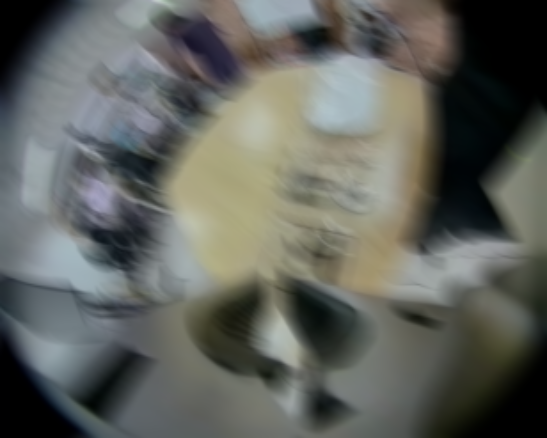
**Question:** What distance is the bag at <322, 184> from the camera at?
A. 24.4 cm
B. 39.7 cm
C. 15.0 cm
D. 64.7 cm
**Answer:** C

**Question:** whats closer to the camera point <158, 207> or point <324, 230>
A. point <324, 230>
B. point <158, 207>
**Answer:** A

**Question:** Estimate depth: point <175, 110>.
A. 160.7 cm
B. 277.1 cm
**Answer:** A

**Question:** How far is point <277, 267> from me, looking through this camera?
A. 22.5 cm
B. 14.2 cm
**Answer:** B

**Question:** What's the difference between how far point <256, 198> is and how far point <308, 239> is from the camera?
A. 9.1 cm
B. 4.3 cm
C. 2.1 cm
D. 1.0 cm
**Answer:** B

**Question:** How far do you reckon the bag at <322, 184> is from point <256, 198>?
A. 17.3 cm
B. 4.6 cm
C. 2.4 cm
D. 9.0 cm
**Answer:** D

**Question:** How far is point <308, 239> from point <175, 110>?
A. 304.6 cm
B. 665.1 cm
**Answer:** A

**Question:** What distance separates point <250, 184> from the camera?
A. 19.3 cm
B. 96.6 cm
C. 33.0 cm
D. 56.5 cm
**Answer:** A

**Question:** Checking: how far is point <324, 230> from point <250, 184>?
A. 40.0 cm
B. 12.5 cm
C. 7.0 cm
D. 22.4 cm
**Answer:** B

